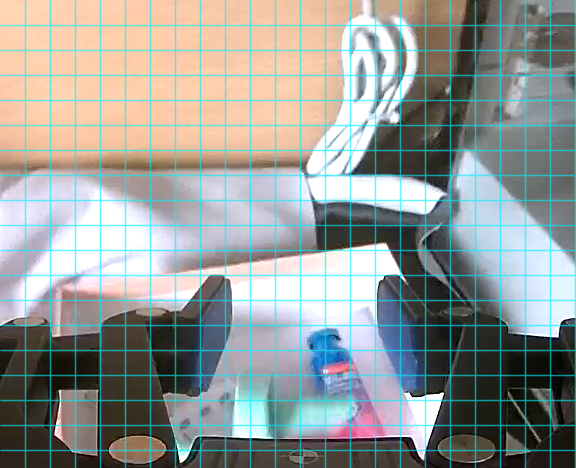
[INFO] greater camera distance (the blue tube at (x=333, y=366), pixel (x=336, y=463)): the blue tube at (x=333, y=366)
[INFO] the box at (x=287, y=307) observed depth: 34 centimeters
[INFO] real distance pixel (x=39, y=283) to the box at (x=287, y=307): 16 centimeters
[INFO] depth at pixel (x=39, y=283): 35 centimeters
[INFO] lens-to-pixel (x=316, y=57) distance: 36 centimeters
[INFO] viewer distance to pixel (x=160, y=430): 7 centimeters
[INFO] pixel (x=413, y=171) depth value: 39 centimeters
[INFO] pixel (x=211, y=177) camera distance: 37 centimeters
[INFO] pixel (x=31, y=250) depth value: 33 centimeters
